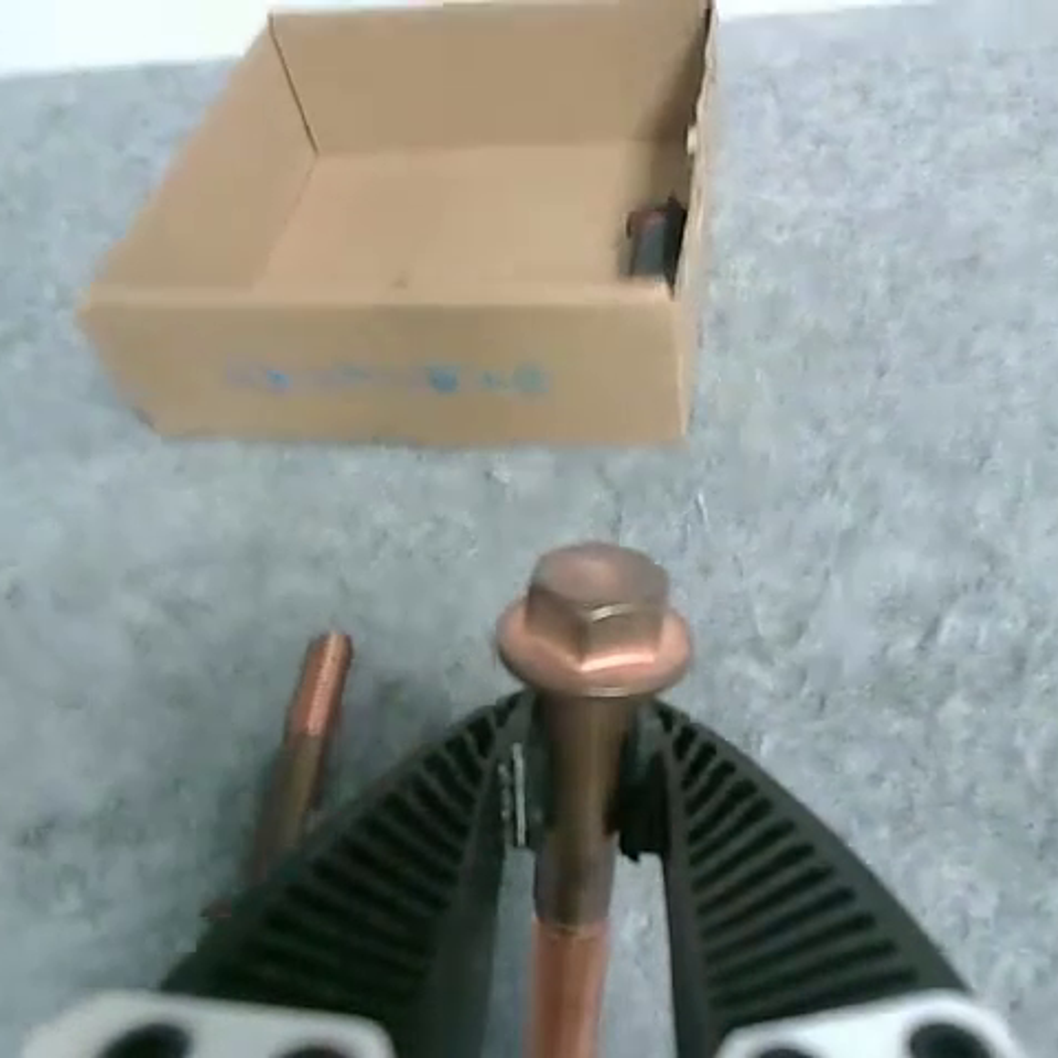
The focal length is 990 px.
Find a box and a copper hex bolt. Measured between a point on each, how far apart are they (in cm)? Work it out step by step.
Box: at (382, 247), depth ~ 33.0 cm
Copper hex bolt: at (591, 638), depth ~ 10.8 cm
Gap in the image plane ~ 13.3 cm
Depth gap = 33.0 - 10.8 = 22.2 cm
Distance = sqrt(gap in the image plane**2 + depth gap**2) = sqrt(13.3**2 + 22.2**2) = 25.9 cm
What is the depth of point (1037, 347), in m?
0.275
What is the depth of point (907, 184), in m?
0.327
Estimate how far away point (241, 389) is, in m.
0.263
